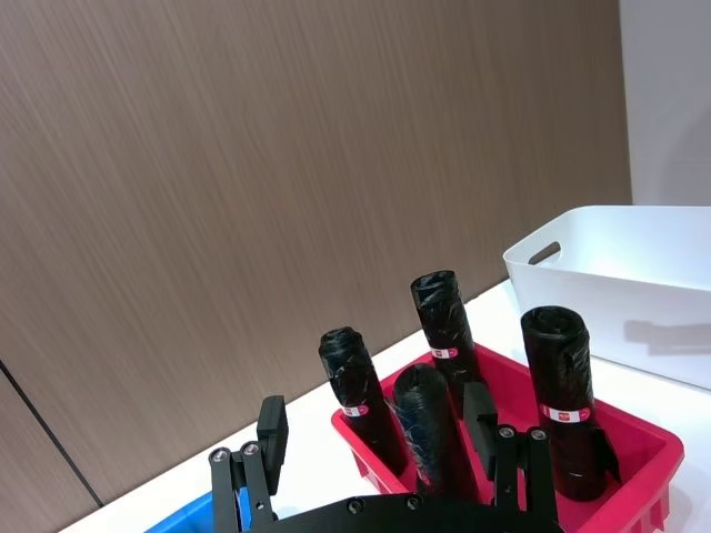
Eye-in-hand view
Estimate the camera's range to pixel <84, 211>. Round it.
approx. 18 in
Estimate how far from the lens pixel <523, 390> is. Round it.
approx. 17 in
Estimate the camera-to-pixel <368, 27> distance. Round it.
approx. 22 in
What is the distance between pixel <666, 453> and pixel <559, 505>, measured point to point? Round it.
approx. 4 in
